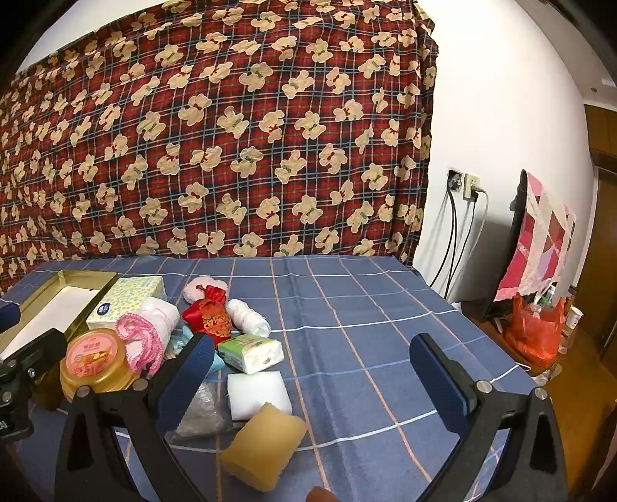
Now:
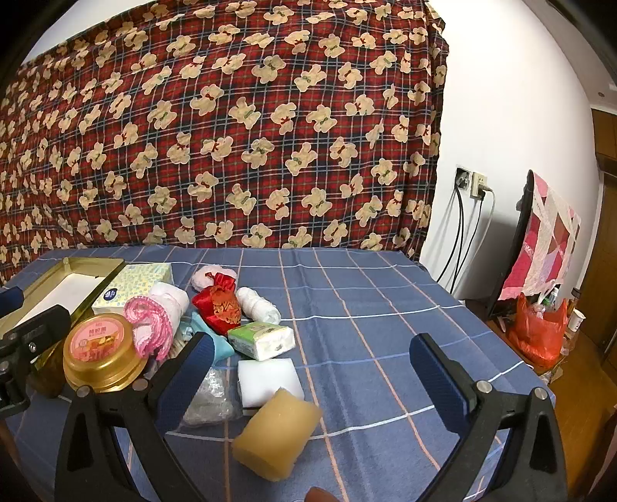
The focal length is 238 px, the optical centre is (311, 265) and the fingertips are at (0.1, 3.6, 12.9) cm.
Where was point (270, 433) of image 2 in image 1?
[257, 446]
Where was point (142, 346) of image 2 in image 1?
[134, 362]
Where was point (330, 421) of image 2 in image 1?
[319, 432]
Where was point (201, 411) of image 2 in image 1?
[193, 424]
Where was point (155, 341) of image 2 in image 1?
[146, 356]
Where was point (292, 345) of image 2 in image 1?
[281, 358]
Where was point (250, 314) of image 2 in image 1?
[240, 326]
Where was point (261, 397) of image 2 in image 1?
[249, 411]
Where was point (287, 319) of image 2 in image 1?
[277, 330]
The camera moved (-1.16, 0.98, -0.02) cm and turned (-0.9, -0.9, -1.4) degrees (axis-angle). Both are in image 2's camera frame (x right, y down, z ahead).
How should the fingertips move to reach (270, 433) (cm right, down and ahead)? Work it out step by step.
In image 1: (257, 446)
Lens distortion: too large to triangulate
Depth by eye ~ 12.7 cm
Right of the camera ~ -2.7 cm
Down from the camera ~ 11.1 cm
From the fingertips = (right, down, depth) - fingertips = (-2.7, 11.1, 12.7) - (0.1, 3.6, 12.9) = (-2.8, 7.5, -0.2) cm
Is that point where the fingertips would close? no
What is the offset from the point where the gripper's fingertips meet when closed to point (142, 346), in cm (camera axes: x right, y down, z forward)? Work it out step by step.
In image 1: (134, 362)
Lens distortion: too large to triangulate
Depth by eye ~ 17.1 cm
Right of the camera ~ -15.8 cm
Down from the camera ~ 7.6 cm
From the fingertips = (right, down, depth) - fingertips = (-15.8, 7.6, 17.1) - (0.1, 3.6, 12.9) = (-15.9, 4.0, 4.2) cm
Is that point where the fingertips would close? no
